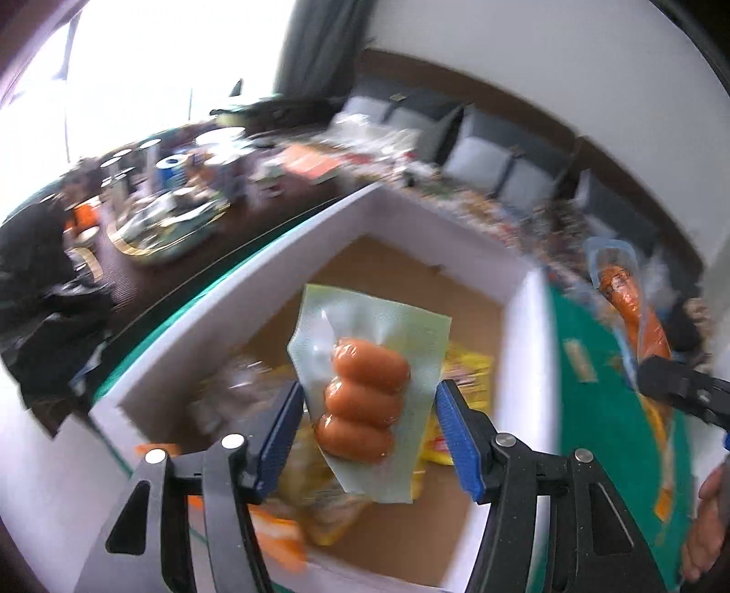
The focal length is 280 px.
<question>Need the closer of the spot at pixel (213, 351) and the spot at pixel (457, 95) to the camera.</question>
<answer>spot at pixel (213, 351)</answer>
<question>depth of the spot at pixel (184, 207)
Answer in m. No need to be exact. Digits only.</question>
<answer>0.43</answer>
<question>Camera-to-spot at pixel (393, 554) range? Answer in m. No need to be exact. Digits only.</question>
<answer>0.18</answer>
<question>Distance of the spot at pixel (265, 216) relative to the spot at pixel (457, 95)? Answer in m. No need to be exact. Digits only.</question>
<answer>1.15</answer>
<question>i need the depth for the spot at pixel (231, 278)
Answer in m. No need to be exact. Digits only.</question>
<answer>0.22</answer>
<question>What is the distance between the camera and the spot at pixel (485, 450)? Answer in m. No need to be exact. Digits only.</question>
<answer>0.07</answer>
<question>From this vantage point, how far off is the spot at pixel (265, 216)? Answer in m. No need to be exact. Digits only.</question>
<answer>0.59</answer>
